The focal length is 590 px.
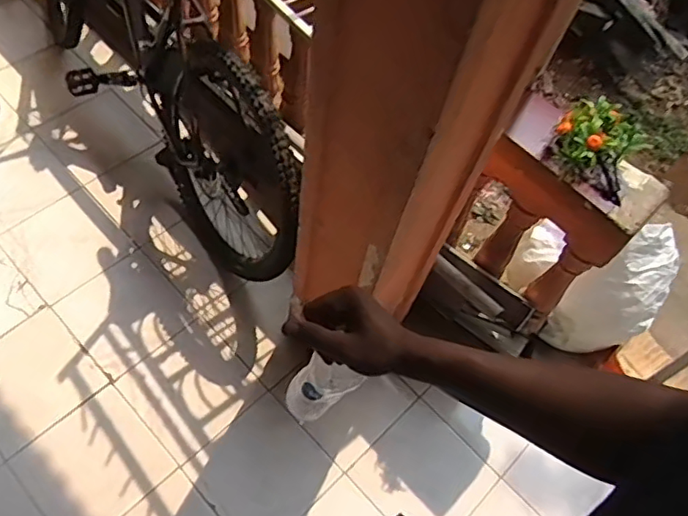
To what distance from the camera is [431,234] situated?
1491 mm

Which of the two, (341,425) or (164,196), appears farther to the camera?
(164,196)

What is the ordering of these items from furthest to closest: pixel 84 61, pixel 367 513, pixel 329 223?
1. pixel 84 61
2. pixel 367 513
3. pixel 329 223

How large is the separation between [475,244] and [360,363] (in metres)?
1.65

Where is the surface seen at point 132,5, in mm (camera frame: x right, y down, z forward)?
(-689, -821, 1913)

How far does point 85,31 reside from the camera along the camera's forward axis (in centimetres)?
242.7

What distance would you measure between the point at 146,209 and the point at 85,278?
303 millimetres

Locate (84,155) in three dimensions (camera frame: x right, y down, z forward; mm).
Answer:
(-941, -371, 2134)

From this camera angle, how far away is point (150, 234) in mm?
1957

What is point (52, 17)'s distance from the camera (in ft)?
8.27

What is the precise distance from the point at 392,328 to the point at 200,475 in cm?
120.9

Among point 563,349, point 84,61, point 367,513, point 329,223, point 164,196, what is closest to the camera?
point 329,223

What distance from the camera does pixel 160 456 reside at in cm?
161.8

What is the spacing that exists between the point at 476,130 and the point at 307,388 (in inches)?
33.68

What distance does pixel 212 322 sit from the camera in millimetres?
1824

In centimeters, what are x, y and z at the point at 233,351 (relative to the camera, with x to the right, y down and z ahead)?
(-33.5, 28.3, 178.3)

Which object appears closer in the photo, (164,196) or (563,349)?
(563,349)

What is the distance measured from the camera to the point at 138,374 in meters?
1.72

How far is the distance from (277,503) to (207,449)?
0.24 meters

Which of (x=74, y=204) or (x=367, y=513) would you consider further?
(x=74, y=204)

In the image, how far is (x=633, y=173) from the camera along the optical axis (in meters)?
1.30

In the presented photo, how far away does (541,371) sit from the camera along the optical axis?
582mm

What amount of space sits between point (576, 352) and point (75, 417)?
1.50 m
